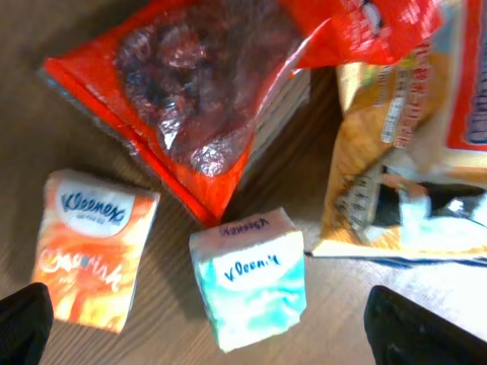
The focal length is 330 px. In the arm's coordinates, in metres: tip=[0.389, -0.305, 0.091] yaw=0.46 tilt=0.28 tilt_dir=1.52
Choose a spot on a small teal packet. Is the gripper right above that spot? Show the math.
Small teal packet: at (247, 251)
Spot straight below the gripper: (184, 209)
Gap right in the picture ≈ 0.028 m
Gap up in the picture ≈ -0.012 m
Picture right, in the arm's axes = (cos(yaw), sin(yaw)) = (cos(0.46), sin(0.46)) = (0.896, 0.444)
Picture up, in the arm's axes = (-sin(yaw), cos(yaw)) = (-0.444, 0.896)
Move = gap right × picture right + gap up × picture up = 0.028 × (0.896, 0.444) + (-0.012) × (-0.444, 0.896) = (0.030, 0.002) m
Target = tip + move = (0.389, -0.305) + (0.030, 0.002) = (0.419, -0.303) m
Length of the move = √(0.030² + 0.002²) = 0.030 m
Lined up (within 0.02 m)? 0.030 ≥ 0.02, so no
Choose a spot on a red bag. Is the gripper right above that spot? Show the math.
Red bag: at (175, 77)
Spot straight below the gripper: (184, 209)
Gap right in the picture ≈ -0.006 m
Gap up in the picture ≈ 0.070 m
Picture right, in the arm's axes = (cos(yaw), sin(yaw)) = (cos(0.46), sin(0.46)) = (0.896, 0.444)
Picture up, in the arm's axes = (-sin(yaw), cos(yaw)) = (-0.444, 0.896)
Move = gap right × picture right + gap up × picture up = -0.006 × (0.896, 0.444) + 0.070 × (-0.444, 0.896) = (-0.036, 0.060) m
Target = tip + move = (0.389, -0.305) + (-0.036, 0.060) = (0.353, -0.245) m
Length of the move = √((-0.036)² + 0.060²) = 0.070 m
Lined up (within 0.02 m)? 0.070 ≥ 0.02, so no
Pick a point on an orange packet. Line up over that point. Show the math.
Orange packet: at (98, 212)
Spot straight below the gripper: (184, 209)
Gap right in the picture ≈ -0.042 m
Gap up in the picture ≈ 0.007 m
Picture right, in the arm's axes = (cos(yaw), sin(yaw)) = (cos(0.46), sin(0.46)) = (0.896, 0.444)
Picture up, in the arm's axes = (-sin(yaw), cos(yaw)) = (-0.444, 0.896)
Move = gap right × picture right + gap up × picture up = -0.042 × (0.896, 0.444) + 0.007 × (-0.444, 0.896) = (-0.041, -0.012) m
Target = tip + move = (0.389, -0.305) + (-0.041, -0.012) = (0.348, -0.317) m
Length of the move = √((-0.041)² + (-0.012)²) = 0.043 m
Lined up before the move (within 0.02 m)? 0.043 ≥ 0.02, so no
